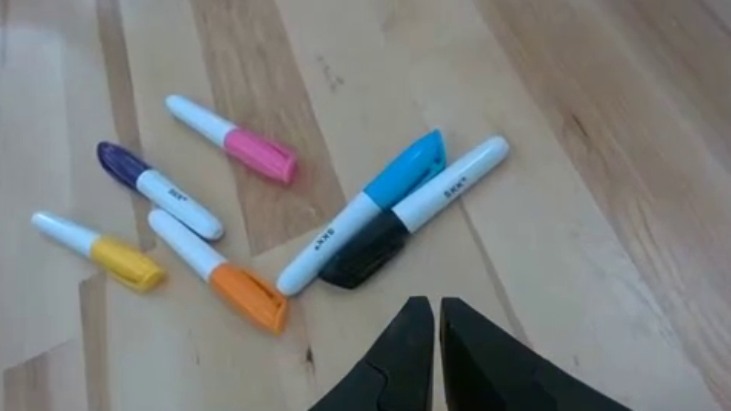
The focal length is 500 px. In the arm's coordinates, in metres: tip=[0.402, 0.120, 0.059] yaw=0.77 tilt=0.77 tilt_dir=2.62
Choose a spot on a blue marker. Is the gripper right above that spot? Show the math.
Blue marker: pixel (420, 163)
Where the gripper would land: (470, 354)
Offset right in the image: about -0.014 m
Offset up in the image: about 0.072 m
Image right, in the arm's axes = (cos(yaw), sin(yaw)) = (cos(0.77), sin(0.77)) = (0.718, 0.696)
Image up, in the arm's axes = (-sin(yaw), cos(yaw)) = (-0.696, 0.718)
Move = offset right * image right + offset up * image up = -0.014 * (0.718, 0.696) + 0.072 * (-0.696, 0.718) = (-0.060, 0.042) m
Target = tip + move = (0.402, 0.120) + (-0.060, 0.042) = (0.342, 0.162) m
Length of the move = sqrt((-0.060)^2 + 0.042^2) = 0.073 m
Lined up (within 0.02 m)? 0.073 >= 0.02, so no
